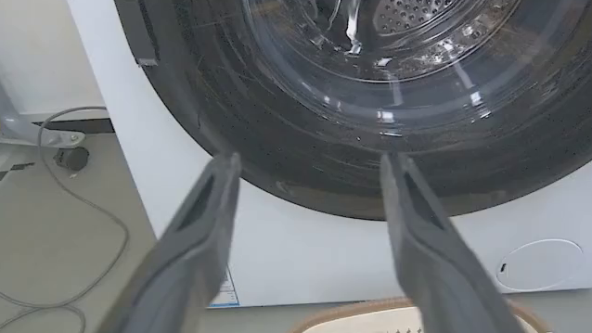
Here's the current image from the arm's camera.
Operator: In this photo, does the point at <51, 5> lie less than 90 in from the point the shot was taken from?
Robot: yes
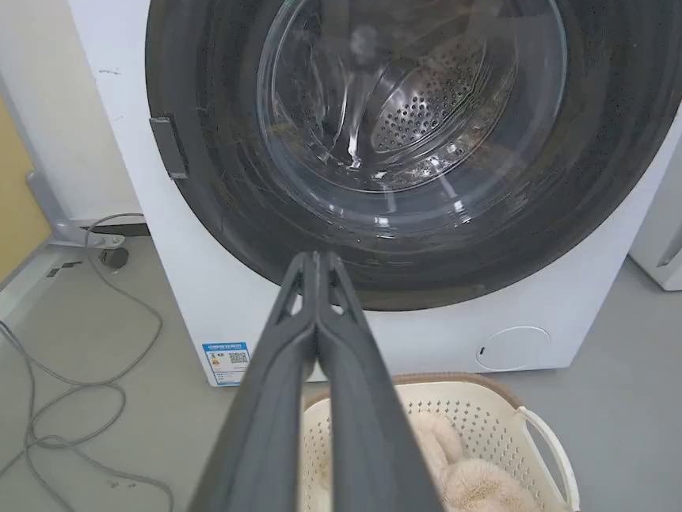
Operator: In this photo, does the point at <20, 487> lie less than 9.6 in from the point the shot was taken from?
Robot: no
